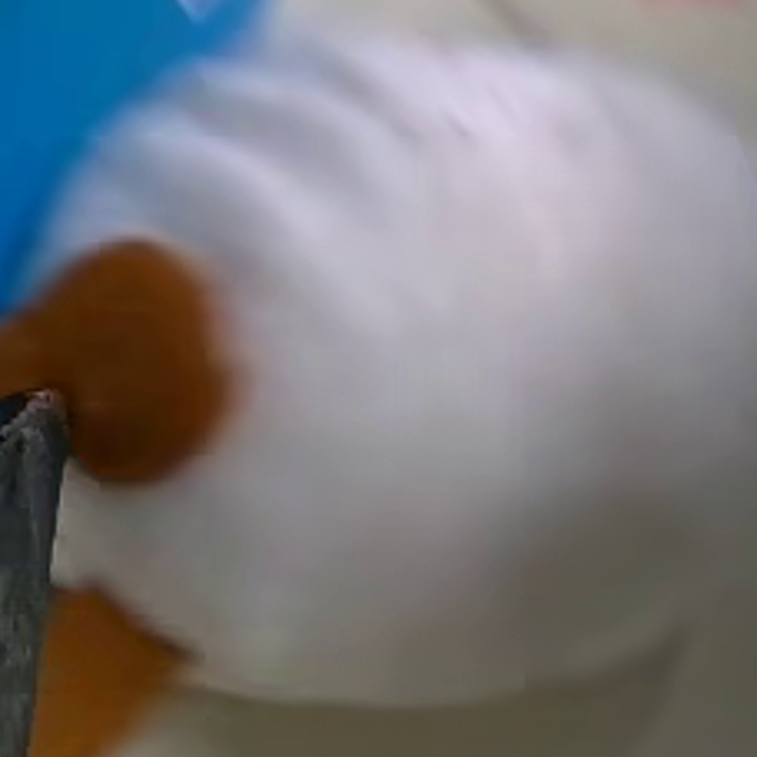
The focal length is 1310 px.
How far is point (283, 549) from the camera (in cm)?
10.4
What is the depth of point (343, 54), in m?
0.127
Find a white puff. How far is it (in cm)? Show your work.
Position in the image: (516, 280)
Edge pixels: (429, 48), (429, 702)
Span in pixels = 702 − 48 = 654 px
Actual span ≈ 6.1 cm
Depth = focal length × actual span ÷ span in pixels = 1310 × 6.1 ÷ 654 = 12.2 cm
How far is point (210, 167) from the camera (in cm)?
11.8
